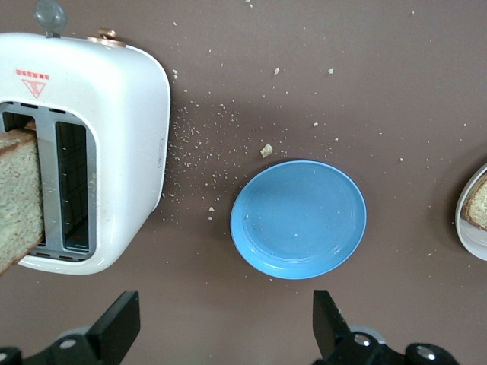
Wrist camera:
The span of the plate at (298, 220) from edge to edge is 20 cm.
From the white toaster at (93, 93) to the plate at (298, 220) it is 32 cm.
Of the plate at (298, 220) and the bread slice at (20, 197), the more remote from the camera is the plate.
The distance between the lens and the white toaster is 23 cm.
